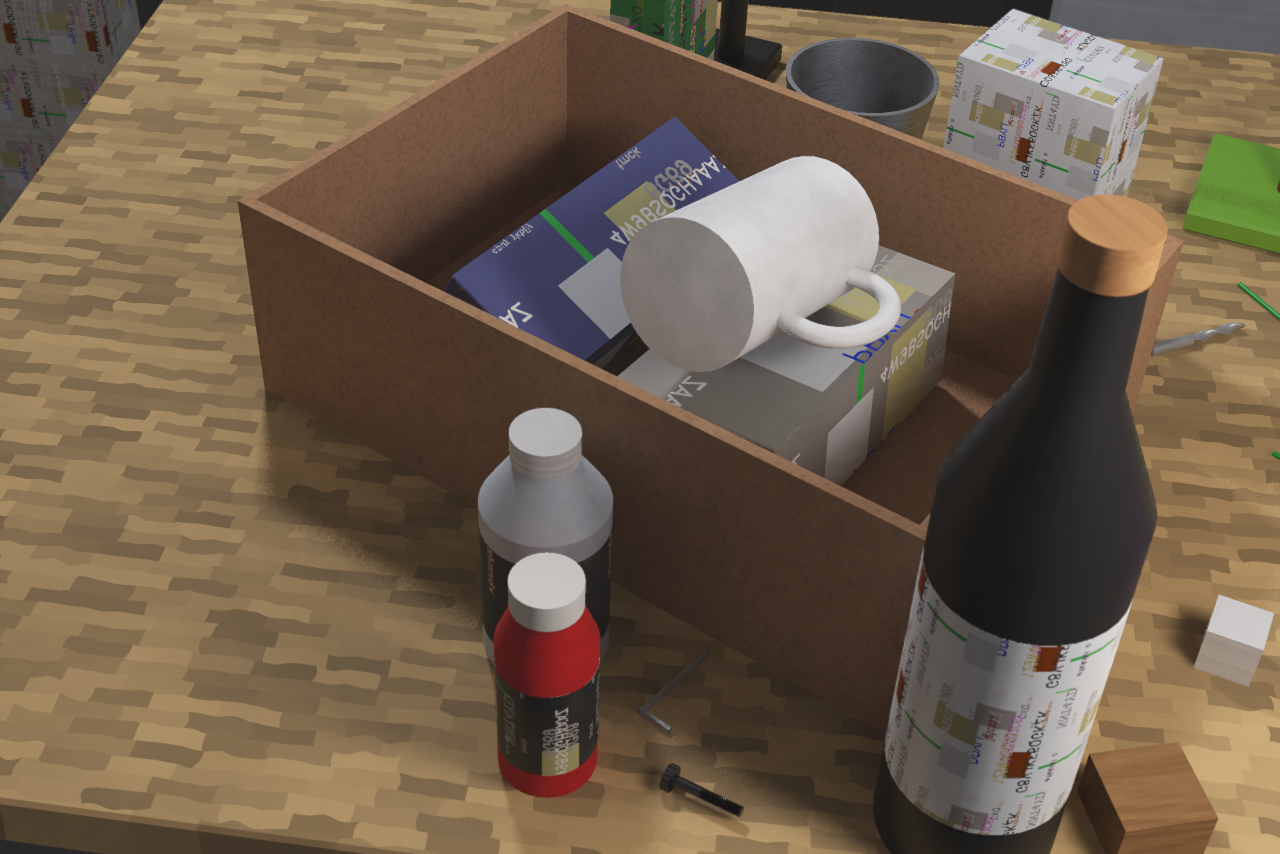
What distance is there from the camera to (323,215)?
2.905 feet

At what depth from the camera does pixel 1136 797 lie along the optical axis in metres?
0.702

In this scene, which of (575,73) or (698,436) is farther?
(575,73)

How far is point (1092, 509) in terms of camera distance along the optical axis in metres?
0.566

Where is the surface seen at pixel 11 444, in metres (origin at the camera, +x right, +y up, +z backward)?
(-0.320, -0.009, -0.877)

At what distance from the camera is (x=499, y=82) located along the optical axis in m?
0.965

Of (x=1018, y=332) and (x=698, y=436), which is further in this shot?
(x=1018, y=332)

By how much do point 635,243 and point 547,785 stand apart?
0.242 m

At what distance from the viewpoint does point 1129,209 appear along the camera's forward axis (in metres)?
0.531

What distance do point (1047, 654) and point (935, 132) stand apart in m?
0.602

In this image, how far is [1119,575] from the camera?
0.582 meters

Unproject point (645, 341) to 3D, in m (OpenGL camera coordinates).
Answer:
(0.003, 0.039, -0.793)

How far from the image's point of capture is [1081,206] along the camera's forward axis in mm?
531

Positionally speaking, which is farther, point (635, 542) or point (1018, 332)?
point (1018, 332)

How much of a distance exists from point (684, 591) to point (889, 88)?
40.2 centimetres

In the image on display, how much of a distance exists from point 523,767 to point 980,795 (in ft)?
0.614

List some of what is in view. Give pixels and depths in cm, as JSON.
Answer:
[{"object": "mug", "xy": [756, 267], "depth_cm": 75.2}]

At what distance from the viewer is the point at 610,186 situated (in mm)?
911
